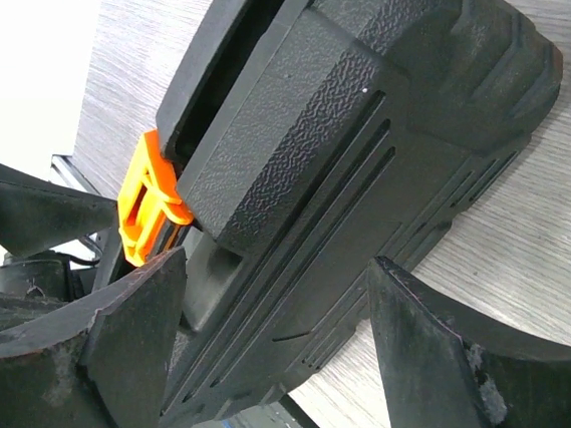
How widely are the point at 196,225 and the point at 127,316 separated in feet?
0.20

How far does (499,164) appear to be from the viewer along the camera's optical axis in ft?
0.63

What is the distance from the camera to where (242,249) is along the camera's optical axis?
139 mm

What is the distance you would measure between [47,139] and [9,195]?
485 mm

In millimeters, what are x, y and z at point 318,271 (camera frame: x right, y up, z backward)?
(13, -22, -169)

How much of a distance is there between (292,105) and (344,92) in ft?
0.05

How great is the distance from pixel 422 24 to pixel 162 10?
406mm

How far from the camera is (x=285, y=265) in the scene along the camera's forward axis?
154 millimetres

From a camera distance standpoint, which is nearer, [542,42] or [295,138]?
[295,138]

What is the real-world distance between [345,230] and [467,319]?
7.1 cm

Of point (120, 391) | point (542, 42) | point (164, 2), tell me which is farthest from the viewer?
point (164, 2)

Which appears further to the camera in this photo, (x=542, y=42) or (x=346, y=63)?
(x=542, y=42)

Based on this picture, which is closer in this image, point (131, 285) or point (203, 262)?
point (131, 285)

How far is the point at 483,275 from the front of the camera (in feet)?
0.73

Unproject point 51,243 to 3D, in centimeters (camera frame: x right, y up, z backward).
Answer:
(-12.5, -1.5, -23.0)

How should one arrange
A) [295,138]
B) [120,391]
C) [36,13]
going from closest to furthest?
[120,391] < [295,138] < [36,13]

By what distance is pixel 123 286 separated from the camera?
110mm

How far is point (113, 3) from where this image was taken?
519mm

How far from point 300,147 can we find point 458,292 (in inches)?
6.10

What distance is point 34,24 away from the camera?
0.56 metres

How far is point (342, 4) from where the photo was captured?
107 millimetres

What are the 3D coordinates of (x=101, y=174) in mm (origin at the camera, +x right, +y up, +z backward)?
(-231, 49, -542)

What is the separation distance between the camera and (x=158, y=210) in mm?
157
